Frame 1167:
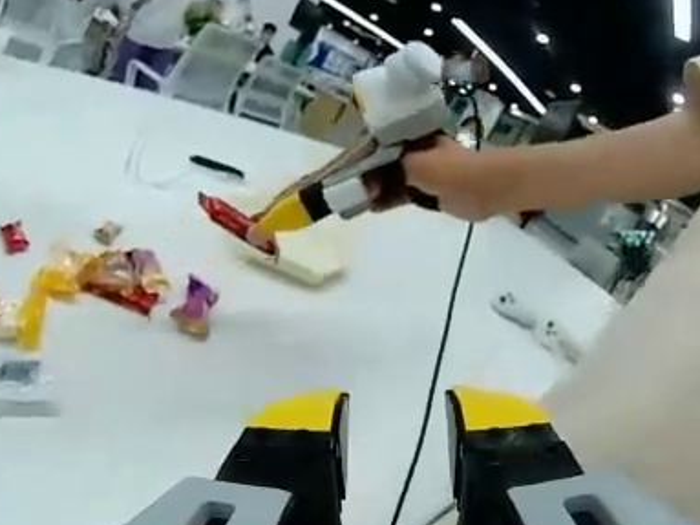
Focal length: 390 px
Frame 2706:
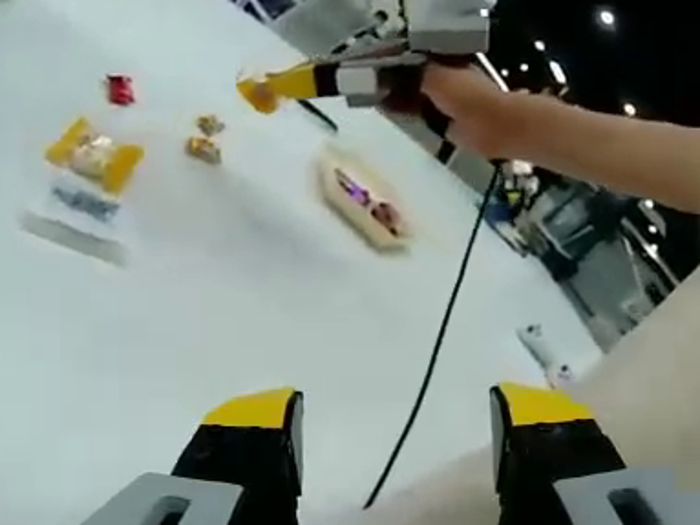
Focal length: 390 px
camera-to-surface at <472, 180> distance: 1.884 meters
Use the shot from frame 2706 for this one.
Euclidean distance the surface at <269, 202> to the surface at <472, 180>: 1.663 meters
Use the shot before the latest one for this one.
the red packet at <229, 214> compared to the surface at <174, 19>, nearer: the red packet at <229, 214>
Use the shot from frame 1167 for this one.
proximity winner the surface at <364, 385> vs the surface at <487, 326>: the surface at <364, 385>
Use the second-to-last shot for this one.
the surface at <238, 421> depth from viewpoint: 0.300 meters
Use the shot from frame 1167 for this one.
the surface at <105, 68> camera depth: 2.098 meters
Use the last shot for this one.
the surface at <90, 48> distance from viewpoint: 0.318 meters
